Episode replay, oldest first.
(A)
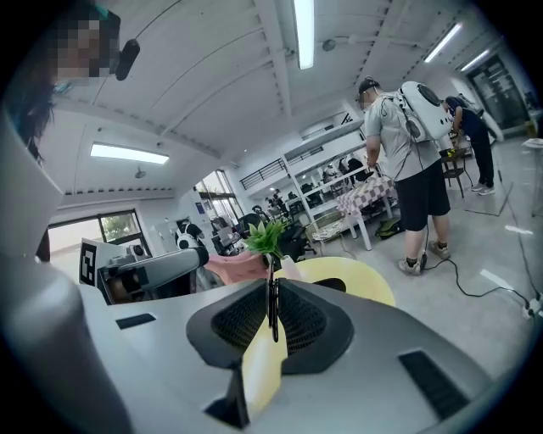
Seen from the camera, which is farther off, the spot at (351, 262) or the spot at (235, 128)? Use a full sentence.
Comparing how far the spot at (351, 262) and the spot at (235, 128) are from the camera, the farther is the spot at (235, 128).

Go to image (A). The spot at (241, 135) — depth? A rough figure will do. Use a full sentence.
Measured from the camera, the spot at (241, 135) is 2.6 meters away.

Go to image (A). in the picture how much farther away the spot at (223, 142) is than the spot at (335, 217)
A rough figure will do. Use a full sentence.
Compared with the spot at (335, 217), the spot at (223, 142) is farther from the lens by 0.5 meters.

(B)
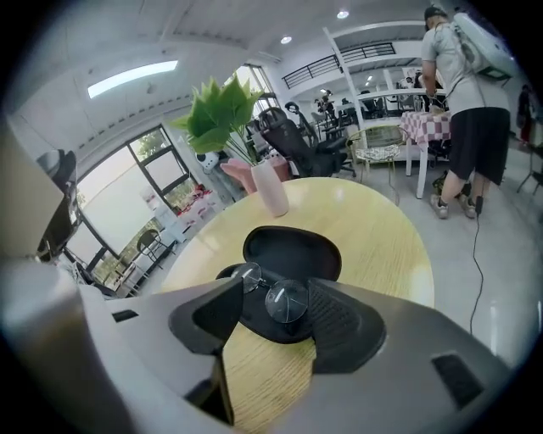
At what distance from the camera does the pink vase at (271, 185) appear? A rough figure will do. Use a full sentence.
Seen from the camera, the pink vase at (271, 185) lies at a depth of 0.3 meters.

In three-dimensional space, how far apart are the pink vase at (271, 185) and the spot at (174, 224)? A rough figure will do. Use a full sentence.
The direct distance between the pink vase at (271, 185) and the spot at (174, 224) works out to 2.8 meters.

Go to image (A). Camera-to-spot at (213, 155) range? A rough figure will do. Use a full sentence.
The spot at (213, 155) sits 2.6 meters from the camera.

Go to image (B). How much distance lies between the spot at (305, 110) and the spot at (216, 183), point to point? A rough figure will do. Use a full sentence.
Measured in 3D, the distance from the spot at (305, 110) to the spot at (216, 183) is 6.8 meters.

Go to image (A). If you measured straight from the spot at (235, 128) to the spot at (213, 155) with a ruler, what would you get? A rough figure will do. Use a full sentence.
The spot at (213, 155) lies at a distance from the spot at (235, 128) of about 0.8 meters.

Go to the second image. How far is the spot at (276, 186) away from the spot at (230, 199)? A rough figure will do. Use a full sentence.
The real-world distance between the spot at (276, 186) and the spot at (230, 199) is approximately 2.9 meters.

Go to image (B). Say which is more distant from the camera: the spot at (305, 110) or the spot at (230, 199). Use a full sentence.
Between the spot at (305, 110) and the spot at (230, 199), the object deeper in the scene is the spot at (305, 110).

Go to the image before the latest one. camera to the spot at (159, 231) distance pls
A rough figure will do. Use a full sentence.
From the lens, the spot at (159, 231) is about 2.2 meters away.

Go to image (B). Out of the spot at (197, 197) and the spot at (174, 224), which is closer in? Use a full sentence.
Of the spot at (174, 224) and the spot at (197, 197), the one nearer the lens is the spot at (174, 224).

